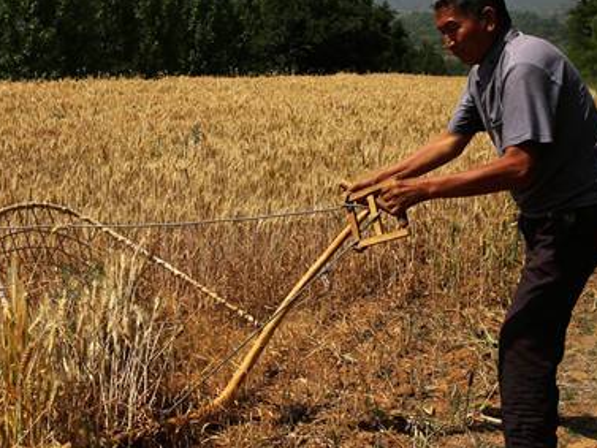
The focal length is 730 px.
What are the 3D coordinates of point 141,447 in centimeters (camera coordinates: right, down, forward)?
(-73, 104, 332)

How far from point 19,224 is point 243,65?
165 feet

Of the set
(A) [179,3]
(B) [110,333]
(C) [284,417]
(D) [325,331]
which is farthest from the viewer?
(A) [179,3]

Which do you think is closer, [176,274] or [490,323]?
[176,274]

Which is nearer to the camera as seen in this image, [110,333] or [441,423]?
[110,333]

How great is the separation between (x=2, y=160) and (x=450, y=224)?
446 centimetres

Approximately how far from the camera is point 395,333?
16.7 feet

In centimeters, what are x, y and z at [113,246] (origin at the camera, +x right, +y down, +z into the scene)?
(-114, 14, 440)

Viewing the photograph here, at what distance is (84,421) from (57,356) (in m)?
0.30

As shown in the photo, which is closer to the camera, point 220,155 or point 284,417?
point 284,417

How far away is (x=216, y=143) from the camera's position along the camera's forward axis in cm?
930

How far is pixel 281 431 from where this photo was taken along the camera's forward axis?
371 centimetres

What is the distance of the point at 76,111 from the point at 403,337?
9.21 meters

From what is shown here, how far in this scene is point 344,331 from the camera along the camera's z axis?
5009mm

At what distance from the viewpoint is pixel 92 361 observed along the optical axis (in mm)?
3034

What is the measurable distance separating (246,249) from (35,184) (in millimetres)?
1896

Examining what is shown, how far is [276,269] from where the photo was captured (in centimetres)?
530

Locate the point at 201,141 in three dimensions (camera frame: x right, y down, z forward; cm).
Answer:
(-129, -108, 958)

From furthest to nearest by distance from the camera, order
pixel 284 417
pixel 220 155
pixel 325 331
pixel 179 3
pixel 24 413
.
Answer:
pixel 179 3, pixel 220 155, pixel 325 331, pixel 284 417, pixel 24 413

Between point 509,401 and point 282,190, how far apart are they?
333 centimetres

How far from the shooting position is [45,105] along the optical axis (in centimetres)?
1321

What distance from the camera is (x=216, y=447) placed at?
352cm

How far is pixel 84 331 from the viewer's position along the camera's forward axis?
3089 mm
